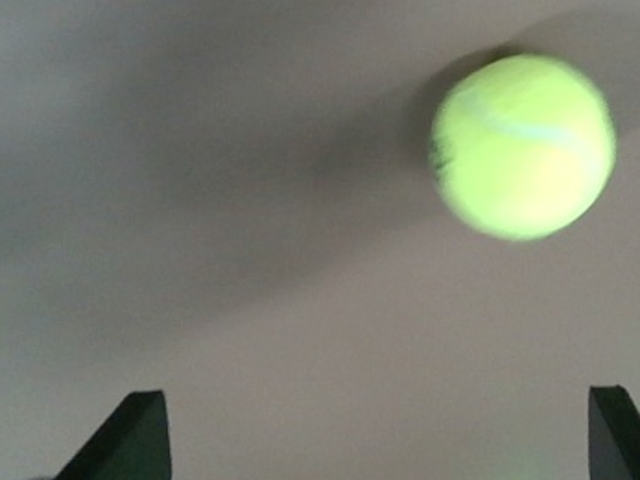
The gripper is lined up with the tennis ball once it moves 0.045 m to the right and 0.052 m up.
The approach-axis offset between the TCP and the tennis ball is 0.094 m.
